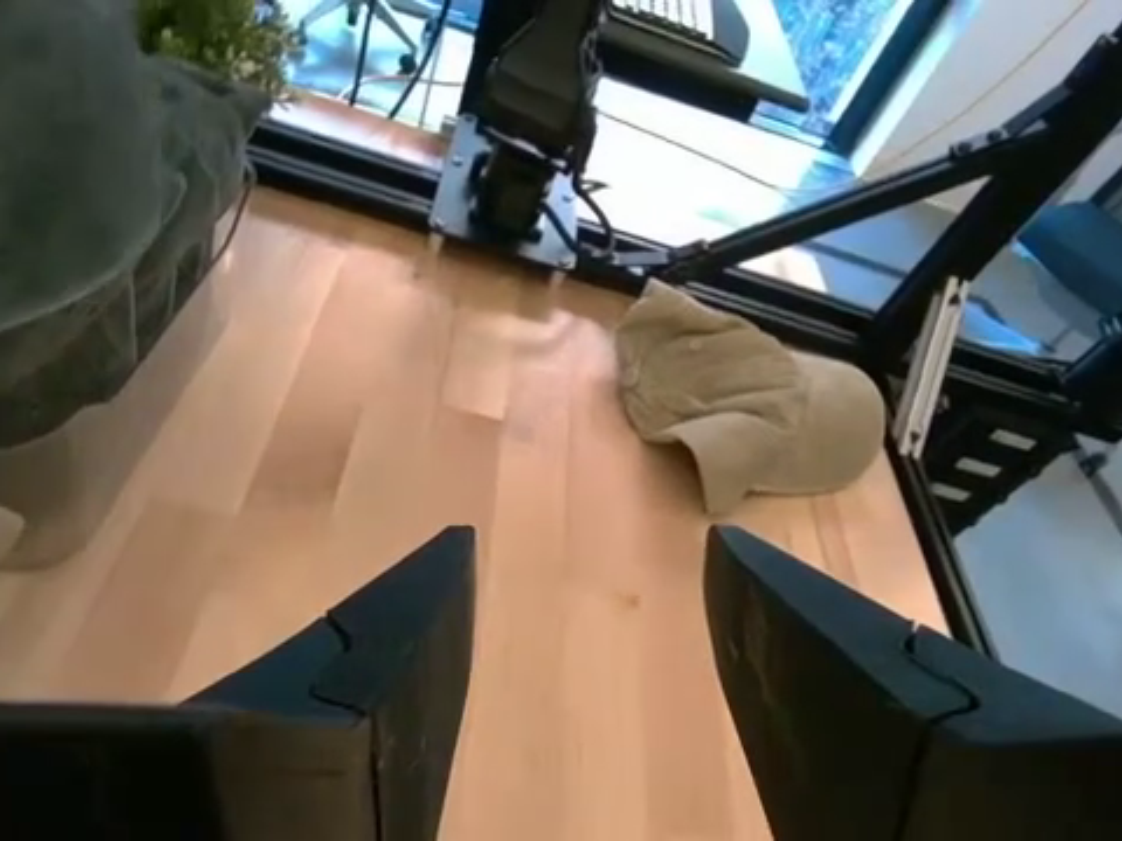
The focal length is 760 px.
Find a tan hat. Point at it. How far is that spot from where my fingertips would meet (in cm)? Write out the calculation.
Where the fingertips would meet: pixel (575, 560), depth ≈ 11.0 cm
Tan hat: pixel (774, 412), depth ≈ 53.9 cm
Ahead = object depth - fingertip depth = 53.9 - 11.0 = 42.9 cm
Right of the fingertips ≈ 18.2 cm
Down from the fingertips ≈ -3.1 cm
Total distance = √(ahead² + right² + down²) = √(42.9² + 18.2² + (-3.1)²) = 46.7 cm
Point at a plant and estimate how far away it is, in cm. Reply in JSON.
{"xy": [234, 36], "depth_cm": 44.4}
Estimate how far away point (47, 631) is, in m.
0.34
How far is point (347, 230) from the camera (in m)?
0.60
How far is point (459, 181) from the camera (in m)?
0.66
